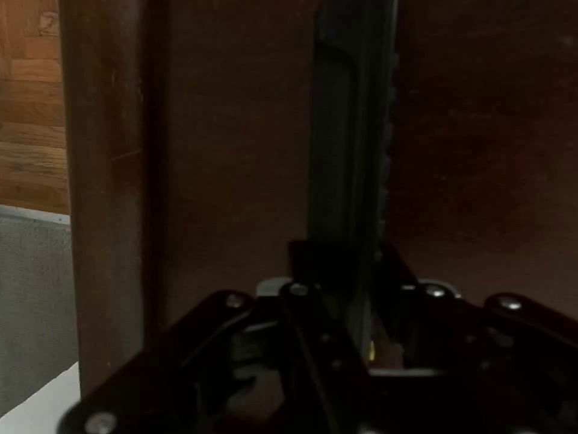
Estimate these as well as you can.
Operator: What depth does the camera see the remote @ 348,150 at?
A: 22.5 cm B: 14.4 cm
Robot: B
Operator: Tell me the distance between the remote @ 348,150 and the spot at pixel 34,36.
A: 63.6 cm B: 120.2 cm
Robot: B
Operator: depth check: the spot at pixel 349,110 vs the spot at pixel 34,36, which is farther
A: the spot at pixel 34,36 B: the spot at pixel 349,110
Robot: A
Operator: What distance separates the spot at pixel 341,175 from the camera?
A: 14.7 cm B: 27.9 cm
Robot: A
Operator: From this vantage point, how far off is the spot at pixel 459,237?
A: 39.8 cm B: 83.6 cm C: 18.9 cm D: 175.7 cm
Robot: C
